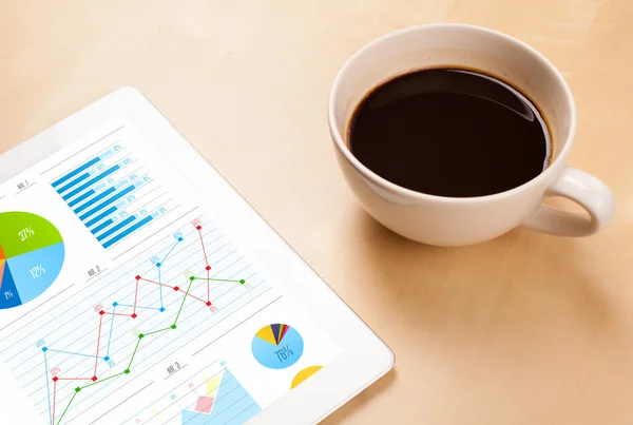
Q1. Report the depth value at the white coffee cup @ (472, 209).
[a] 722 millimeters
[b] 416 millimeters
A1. [b] 416 millimeters

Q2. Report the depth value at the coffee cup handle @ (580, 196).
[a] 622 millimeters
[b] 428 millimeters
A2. [b] 428 millimeters

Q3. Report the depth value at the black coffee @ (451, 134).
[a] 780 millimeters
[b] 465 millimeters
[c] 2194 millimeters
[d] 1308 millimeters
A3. [b] 465 millimeters

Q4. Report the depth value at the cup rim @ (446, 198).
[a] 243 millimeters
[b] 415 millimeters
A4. [b] 415 millimeters

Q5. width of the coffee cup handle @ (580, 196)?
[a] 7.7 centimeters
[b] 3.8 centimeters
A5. [b] 3.8 centimeters

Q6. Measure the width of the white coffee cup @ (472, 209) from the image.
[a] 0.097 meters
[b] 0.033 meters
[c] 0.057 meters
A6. [a] 0.097 meters

